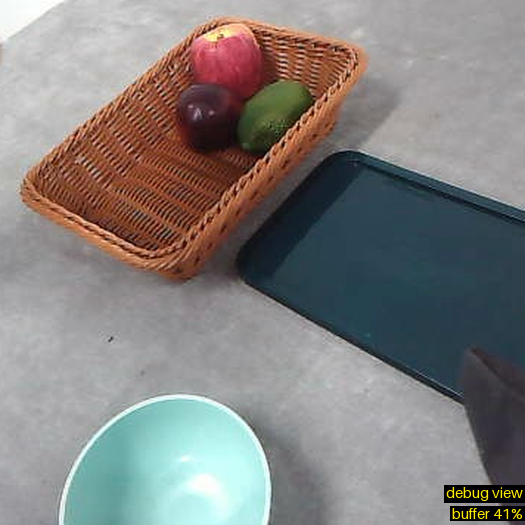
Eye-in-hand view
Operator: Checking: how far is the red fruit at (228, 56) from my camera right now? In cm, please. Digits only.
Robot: 61.5
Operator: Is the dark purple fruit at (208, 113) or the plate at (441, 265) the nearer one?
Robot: plate
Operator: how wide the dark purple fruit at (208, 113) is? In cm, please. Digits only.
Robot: 5.3
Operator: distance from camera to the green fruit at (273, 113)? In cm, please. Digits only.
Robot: 56.4
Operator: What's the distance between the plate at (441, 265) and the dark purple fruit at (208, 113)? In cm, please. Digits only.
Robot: 23.2
